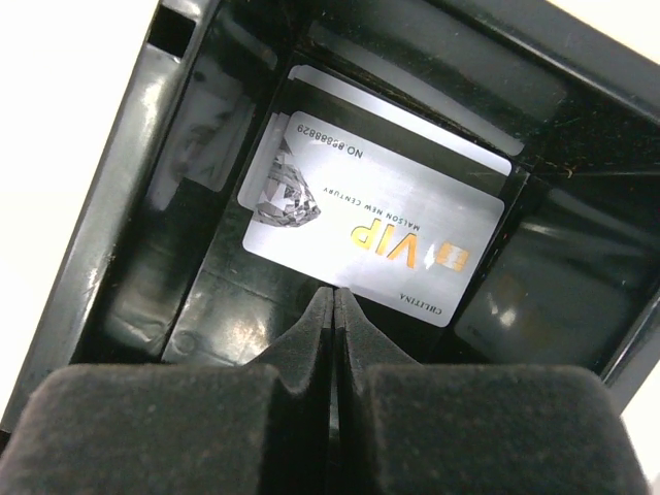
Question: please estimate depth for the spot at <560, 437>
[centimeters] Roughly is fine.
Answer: 3 cm or so.

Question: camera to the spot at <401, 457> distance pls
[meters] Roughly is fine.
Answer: Maybe 0.03 m.

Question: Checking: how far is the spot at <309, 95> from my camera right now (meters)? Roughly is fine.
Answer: Roughly 0.14 m.

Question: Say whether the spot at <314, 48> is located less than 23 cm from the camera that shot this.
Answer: yes

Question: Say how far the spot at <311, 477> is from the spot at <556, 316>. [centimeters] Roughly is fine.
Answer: Just about 8 cm.

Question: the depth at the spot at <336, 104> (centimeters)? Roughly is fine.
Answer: 14 cm.

